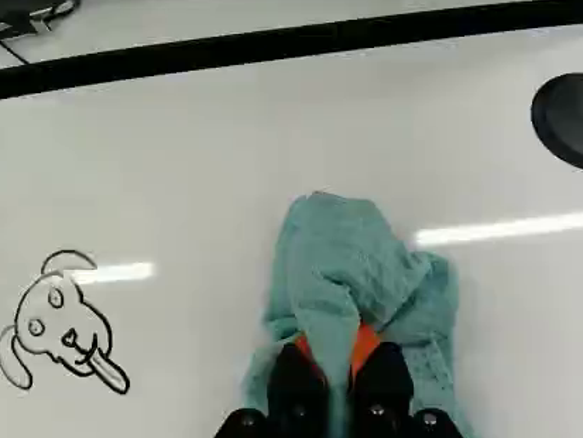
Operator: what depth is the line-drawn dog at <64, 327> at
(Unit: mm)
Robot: 233 mm
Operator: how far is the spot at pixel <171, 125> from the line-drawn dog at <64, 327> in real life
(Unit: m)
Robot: 0.163 m
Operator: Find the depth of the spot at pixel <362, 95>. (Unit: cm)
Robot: 28.1 cm
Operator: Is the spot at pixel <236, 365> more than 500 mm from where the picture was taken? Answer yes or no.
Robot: no
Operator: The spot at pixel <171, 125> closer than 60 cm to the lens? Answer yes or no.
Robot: yes
